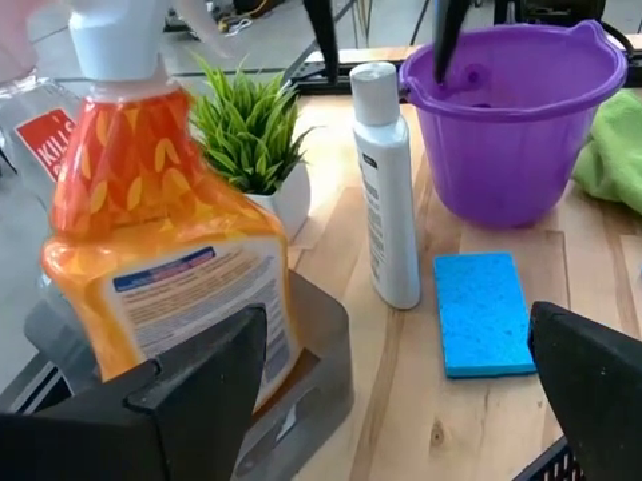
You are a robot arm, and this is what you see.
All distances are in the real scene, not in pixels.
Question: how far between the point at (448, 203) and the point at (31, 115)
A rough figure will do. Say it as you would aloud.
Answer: Thirty centimetres

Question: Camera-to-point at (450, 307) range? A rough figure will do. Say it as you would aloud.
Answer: Thirty-one centimetres

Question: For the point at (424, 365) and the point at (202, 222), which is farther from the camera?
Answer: The point at (424, 365)

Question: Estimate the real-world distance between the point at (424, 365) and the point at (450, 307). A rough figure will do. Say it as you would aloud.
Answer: Five centimetres

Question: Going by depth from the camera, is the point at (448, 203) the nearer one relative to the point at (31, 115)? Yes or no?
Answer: No

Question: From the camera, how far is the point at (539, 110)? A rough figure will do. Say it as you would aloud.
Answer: Twenty-seven centimetres

